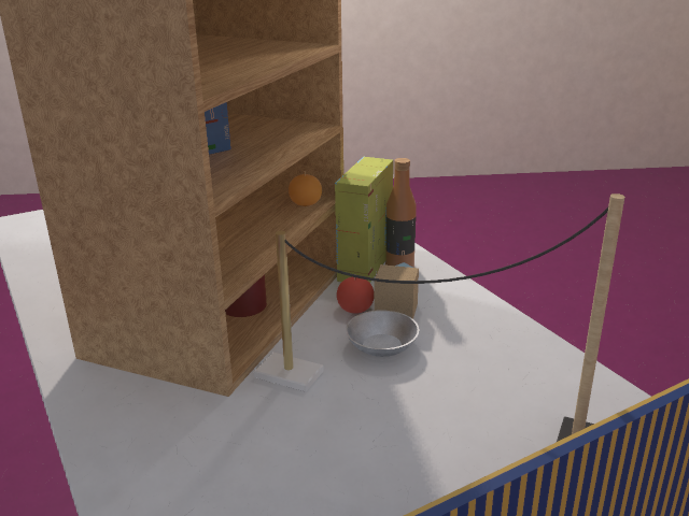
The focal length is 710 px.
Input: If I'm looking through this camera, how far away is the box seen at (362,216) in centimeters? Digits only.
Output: 133.8
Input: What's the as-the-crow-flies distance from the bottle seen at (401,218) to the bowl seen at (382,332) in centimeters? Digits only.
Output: 26.6
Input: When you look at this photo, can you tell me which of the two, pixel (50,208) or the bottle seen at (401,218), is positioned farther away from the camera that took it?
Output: bottle seen at (401,218)
